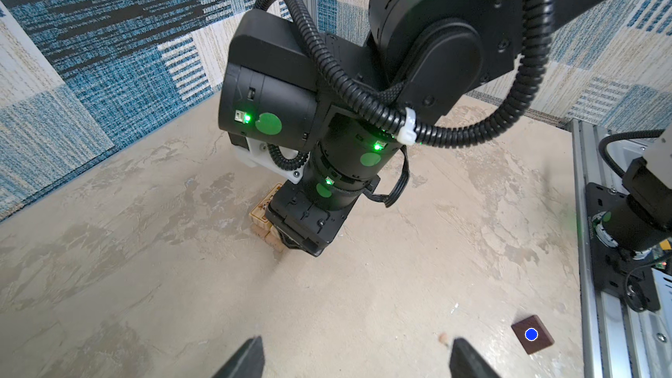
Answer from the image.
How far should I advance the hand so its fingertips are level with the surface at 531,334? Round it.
13cm
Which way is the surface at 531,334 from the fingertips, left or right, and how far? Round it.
right: 20cm
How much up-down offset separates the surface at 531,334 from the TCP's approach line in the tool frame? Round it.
down: 20cm
